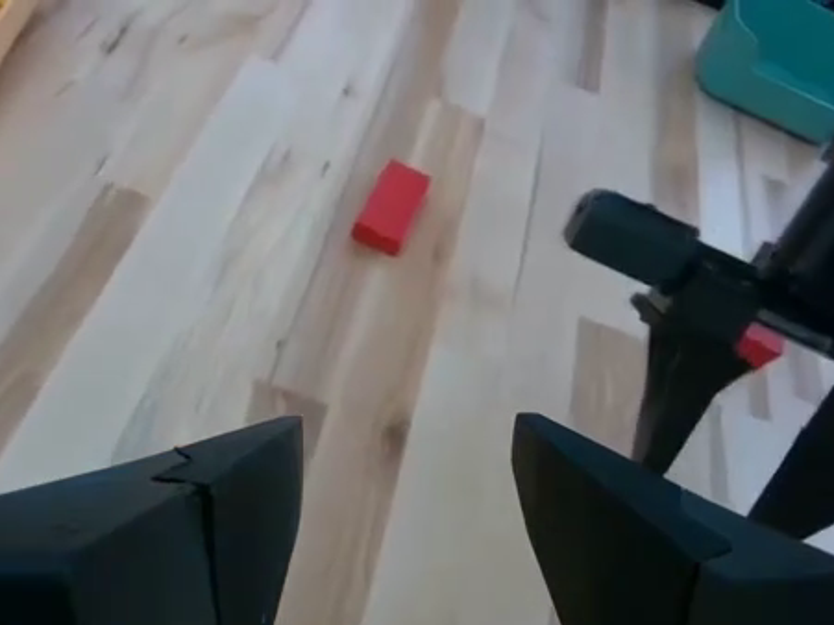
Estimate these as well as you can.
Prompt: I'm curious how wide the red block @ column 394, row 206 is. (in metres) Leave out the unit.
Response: 0.031

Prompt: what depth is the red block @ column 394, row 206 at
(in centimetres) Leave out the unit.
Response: 36.3

